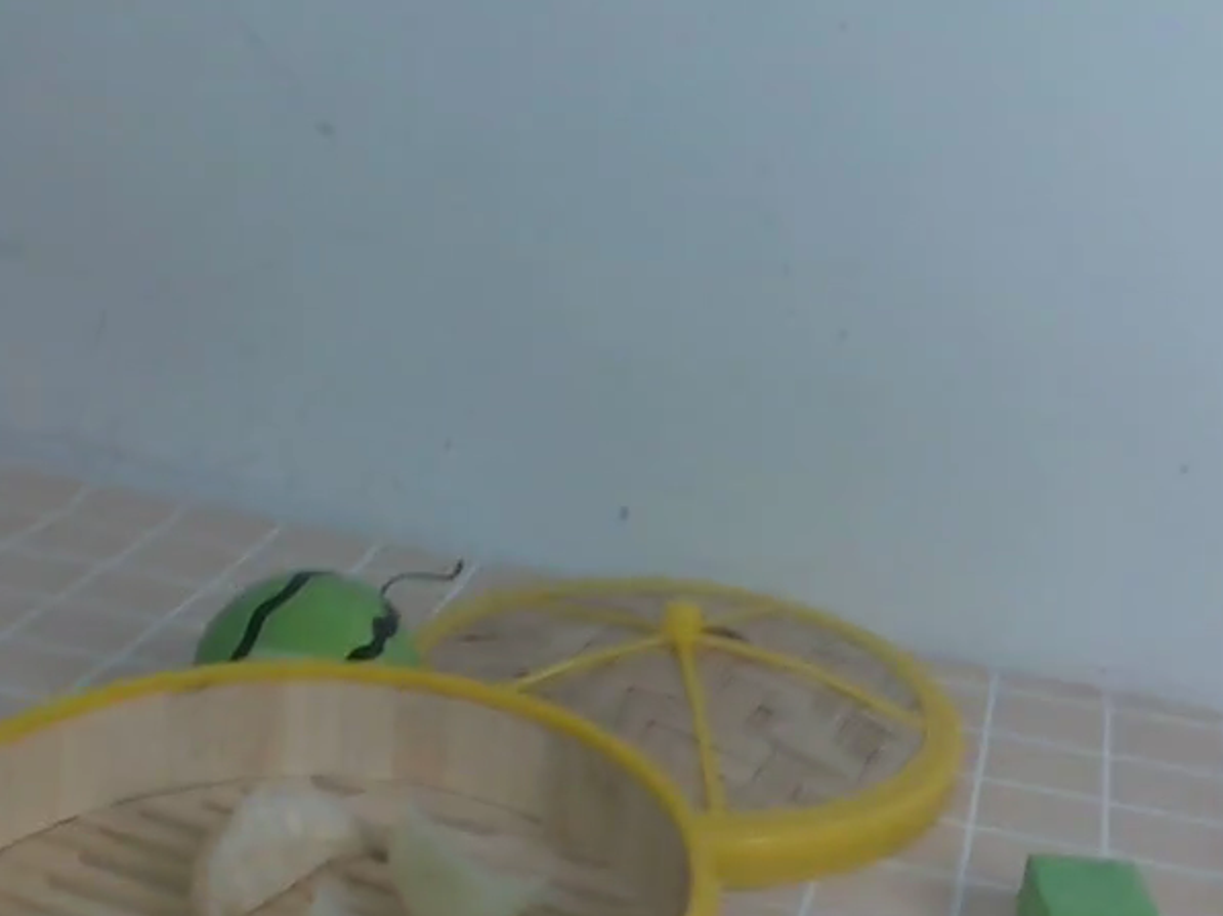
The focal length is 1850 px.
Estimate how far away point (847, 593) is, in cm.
82.1
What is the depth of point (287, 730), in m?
0.593
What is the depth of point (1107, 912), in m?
0.567
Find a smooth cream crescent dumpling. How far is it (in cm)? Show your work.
Location: (296, 828)
Edge pixels: (192, 888), (335, 800)
Apparent size = √((335 − 192)² + (888 − 800)²) = 168 px
Physical size ≈ 5.1 cm
Depth = focal length × physical size ÷ apparent size = 1850 × 5.1 ÷ 168 = 56.2 cm
